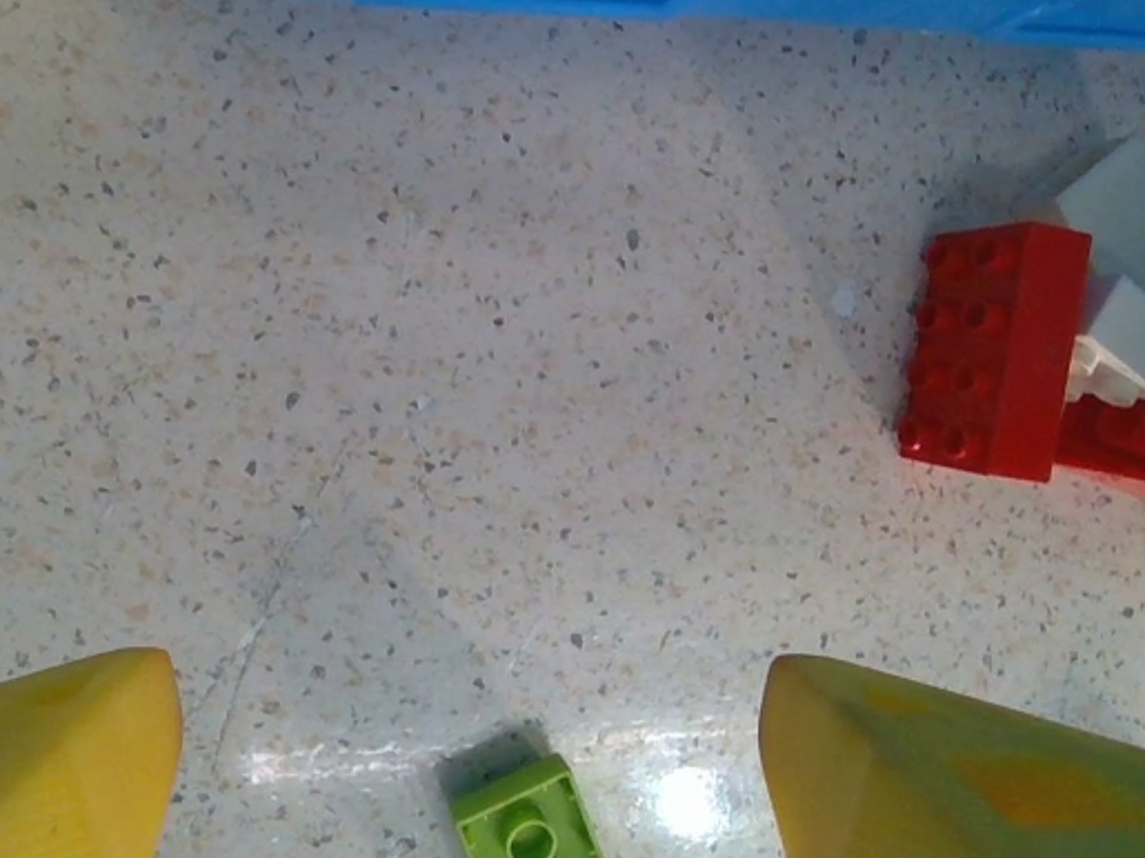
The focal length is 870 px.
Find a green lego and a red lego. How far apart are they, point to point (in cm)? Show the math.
Green lego: pixel (528, 834), depth ≈ 21.7 cm
Red lego: pixel (997, 318), depth ≈ 21.3 cm
Gap across the image ≈ 17.4 cm
Depth gap = 21.7 - 21.3 = 0.4 cm
Total distance = √(gap across the image² + depth gap²) = √(17.4² + 0.4²) = 17.4 cm
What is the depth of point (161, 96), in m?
0.20
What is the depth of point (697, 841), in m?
0.24
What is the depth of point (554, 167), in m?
0.22
